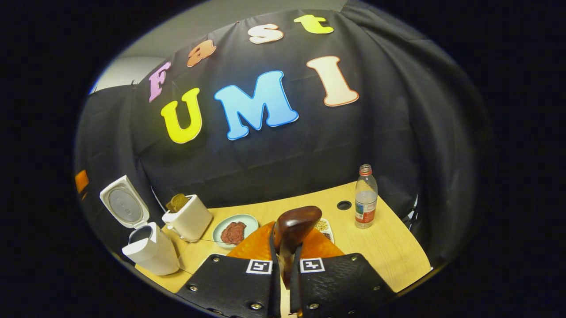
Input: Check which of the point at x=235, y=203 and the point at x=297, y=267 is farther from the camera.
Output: The point at x=235, y=203
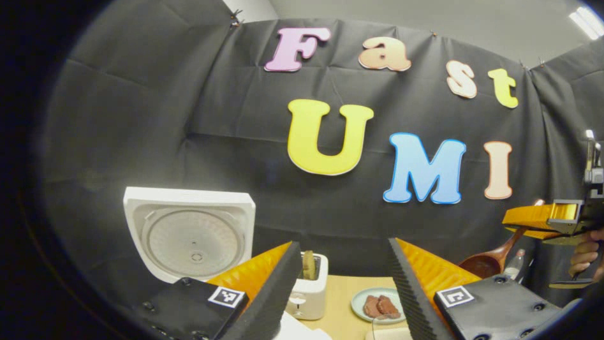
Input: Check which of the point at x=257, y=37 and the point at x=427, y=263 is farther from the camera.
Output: The point at x=257, y=37
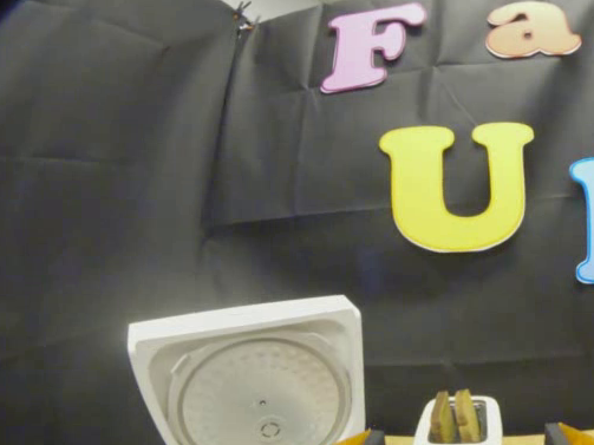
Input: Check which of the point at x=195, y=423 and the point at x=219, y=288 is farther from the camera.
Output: The point at x=219, y=288
